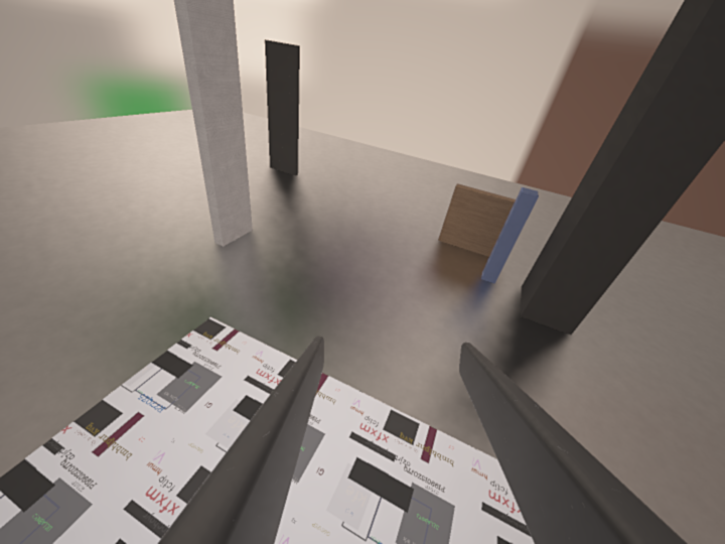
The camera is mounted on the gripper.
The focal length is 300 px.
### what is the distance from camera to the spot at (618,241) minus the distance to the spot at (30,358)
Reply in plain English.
Along the optical axis, the spot at (618,241) is offset behind the spot at (30,358) by 0.7 ft.

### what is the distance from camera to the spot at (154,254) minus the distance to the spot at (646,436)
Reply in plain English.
Along the optical axis, the spot at (154,254) is offset behind the spot at (646,436) by 1.6 ft.

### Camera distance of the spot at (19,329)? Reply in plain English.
Measured from the camera, the spot at (19,329) is 4.0 ft away.

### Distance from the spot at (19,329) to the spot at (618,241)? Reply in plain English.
The distance from the spot at (618,241) to the spot at (19,329) is 8.4 ft.

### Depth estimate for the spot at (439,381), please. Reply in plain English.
Relative to the camera, the spot at (439,381) sits at a depth of 4.3 ft.

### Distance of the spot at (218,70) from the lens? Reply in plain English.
The depth of the spot at (218,70) is 4.7 ft.

